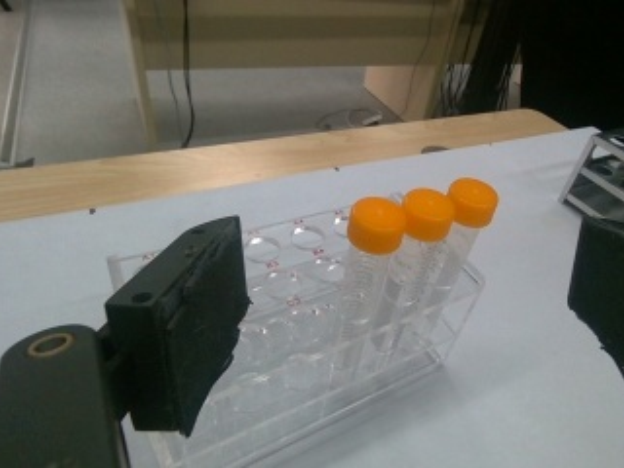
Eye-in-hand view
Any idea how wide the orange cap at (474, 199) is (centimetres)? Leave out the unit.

1.7

